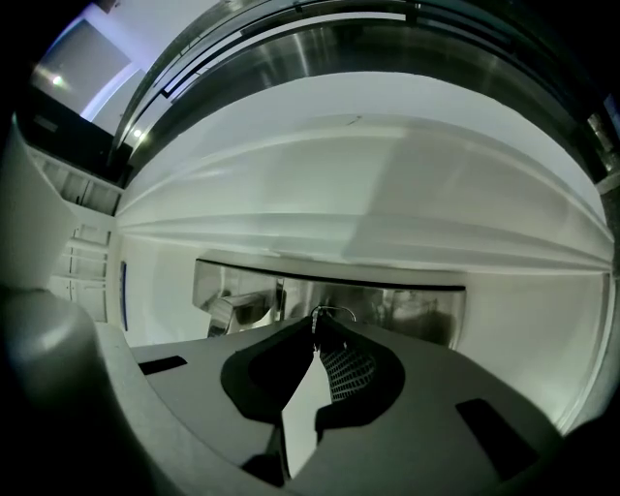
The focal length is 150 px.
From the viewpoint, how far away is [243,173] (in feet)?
0.40

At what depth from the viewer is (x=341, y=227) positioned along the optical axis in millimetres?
110

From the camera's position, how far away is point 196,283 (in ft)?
0.53

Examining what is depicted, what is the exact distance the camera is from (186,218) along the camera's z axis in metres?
0.15

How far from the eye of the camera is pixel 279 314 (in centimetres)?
12.7

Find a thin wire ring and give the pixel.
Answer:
[336, 310]

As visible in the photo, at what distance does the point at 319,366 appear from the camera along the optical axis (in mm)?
120

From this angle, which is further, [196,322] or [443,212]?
[196,322]

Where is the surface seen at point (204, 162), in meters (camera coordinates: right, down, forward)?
(-0.126, -0.100, 0.134)

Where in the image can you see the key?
[316,316]

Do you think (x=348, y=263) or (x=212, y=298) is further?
(x=212, y=298)

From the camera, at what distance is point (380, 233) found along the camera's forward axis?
10.5 centimetres

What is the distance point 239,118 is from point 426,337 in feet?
1.19

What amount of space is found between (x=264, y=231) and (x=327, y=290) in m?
0.07

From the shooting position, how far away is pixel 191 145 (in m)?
0.18

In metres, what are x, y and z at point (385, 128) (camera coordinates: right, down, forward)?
(0.065, -0.107, 0.102)

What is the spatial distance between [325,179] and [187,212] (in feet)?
0.55

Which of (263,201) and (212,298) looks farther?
(212,298)

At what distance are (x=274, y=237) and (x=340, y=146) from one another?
0.09 metres
